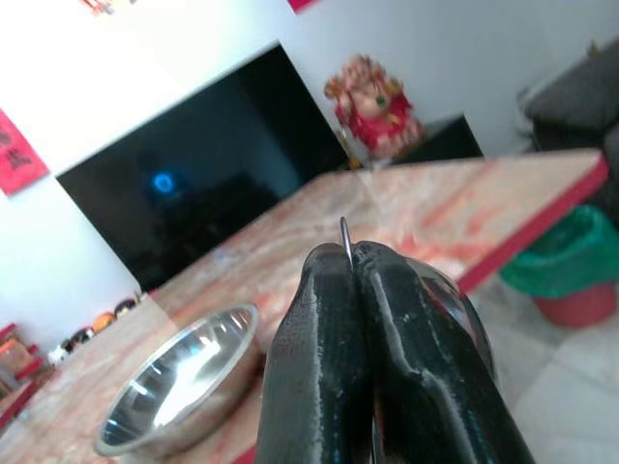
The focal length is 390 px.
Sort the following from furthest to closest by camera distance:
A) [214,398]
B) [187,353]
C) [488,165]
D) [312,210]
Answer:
1. [312,210]
2. [488,165]
3. [187,353]
4. [214,398]

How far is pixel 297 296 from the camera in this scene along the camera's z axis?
75 mm

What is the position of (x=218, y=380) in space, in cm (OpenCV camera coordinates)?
(-7.0, 12.0, 30.1)

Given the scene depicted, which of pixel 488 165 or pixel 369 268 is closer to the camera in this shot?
pixel 369 268

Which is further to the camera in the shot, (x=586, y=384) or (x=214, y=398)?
(x=586, y=384)

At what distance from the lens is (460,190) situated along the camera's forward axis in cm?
47.7

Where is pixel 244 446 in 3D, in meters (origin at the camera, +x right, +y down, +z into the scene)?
(-0.048, 0.164, 0.287)

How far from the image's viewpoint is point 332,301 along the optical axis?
69 millimetres

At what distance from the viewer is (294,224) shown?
0.812 metres

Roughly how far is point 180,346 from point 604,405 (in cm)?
98.3

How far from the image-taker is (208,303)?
26.29 inches

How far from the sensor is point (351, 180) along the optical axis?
2.802ft

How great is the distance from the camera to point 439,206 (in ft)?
1.555

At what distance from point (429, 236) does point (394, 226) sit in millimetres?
82

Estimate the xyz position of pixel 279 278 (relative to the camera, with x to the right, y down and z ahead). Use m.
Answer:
(-0.042, 0.076, 0.566)

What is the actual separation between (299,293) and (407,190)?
542mm

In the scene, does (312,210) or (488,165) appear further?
(312,210)

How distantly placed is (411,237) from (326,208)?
0.350 metres

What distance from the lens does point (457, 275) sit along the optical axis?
329mm

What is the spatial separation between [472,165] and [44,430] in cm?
74.7

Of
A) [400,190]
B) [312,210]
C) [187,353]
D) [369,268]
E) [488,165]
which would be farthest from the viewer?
[312,210]

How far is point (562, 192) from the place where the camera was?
34.5 cm

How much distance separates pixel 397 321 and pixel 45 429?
0.731 meters
